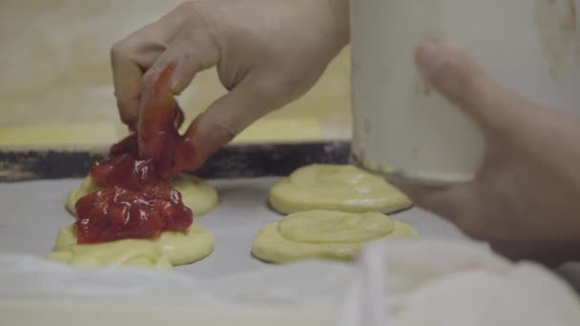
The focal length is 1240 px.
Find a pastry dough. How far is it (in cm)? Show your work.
Pixel: (135, 249)
Endpoints: (48, 256), (212, 247)
Span in the image = √((212 − 48)² + (256 − 247)²) = 164 px
True span ≈ 10.0 cm
Depth = focal length × true span / span in the image = 1240 × 10.0 / 164 = 75.6 cm
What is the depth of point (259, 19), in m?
0.884
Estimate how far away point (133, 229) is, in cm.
79.1
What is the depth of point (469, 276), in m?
0.509
